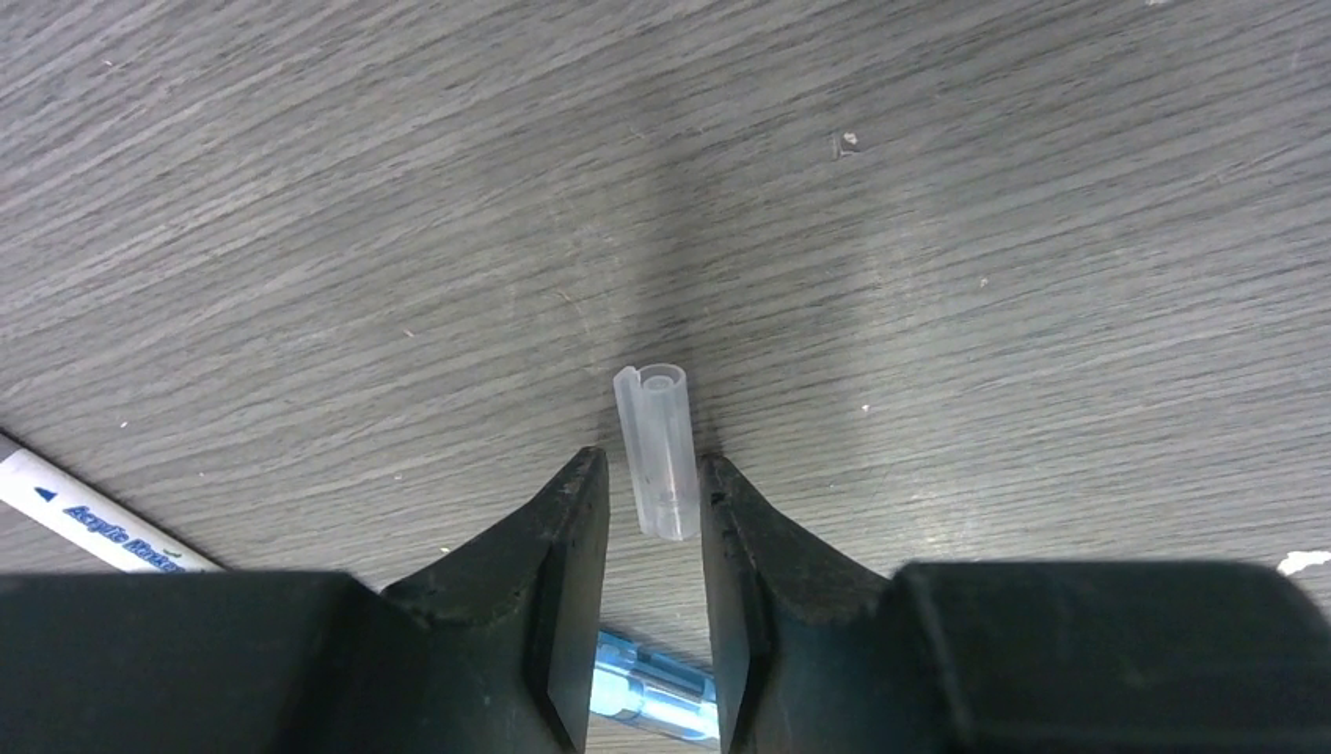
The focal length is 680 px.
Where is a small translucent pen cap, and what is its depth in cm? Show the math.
Location: (653, 385)
Endpoints: (629, 456), (693, 448)
Size in the image = √((693 - 629)² + (456 - 448)²) = 64 px
Actual size ≈ 1.4 cm
Distance from the camera = focal length · actual size / size in the image = 680 · 1.4 / 64 = 14.9 cm
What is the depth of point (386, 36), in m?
0.113
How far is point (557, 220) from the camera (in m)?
0.125
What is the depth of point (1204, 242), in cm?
10.9
